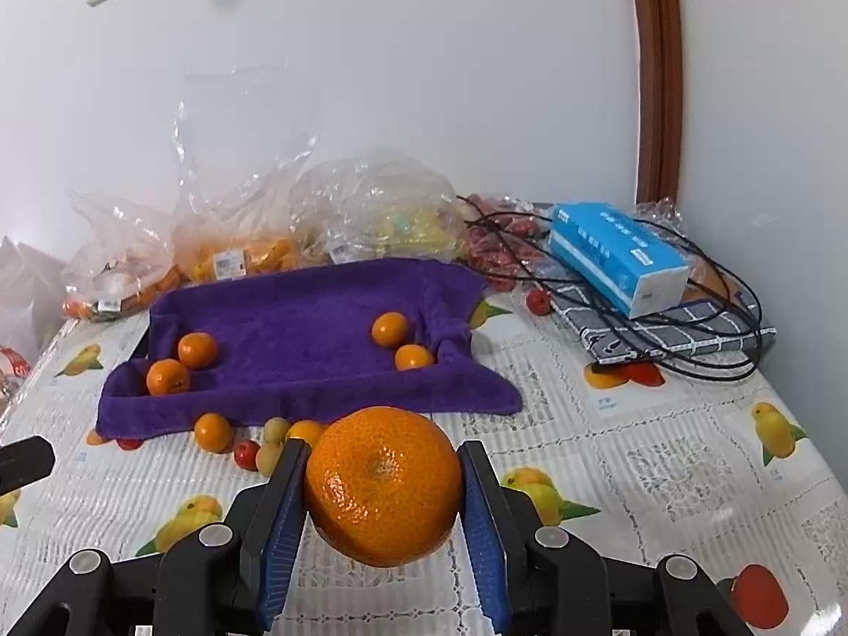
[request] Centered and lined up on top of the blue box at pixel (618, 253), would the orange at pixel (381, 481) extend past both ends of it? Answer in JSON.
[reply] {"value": "no"}
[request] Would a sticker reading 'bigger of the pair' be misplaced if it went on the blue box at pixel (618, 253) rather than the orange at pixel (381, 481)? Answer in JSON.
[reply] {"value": "no"}
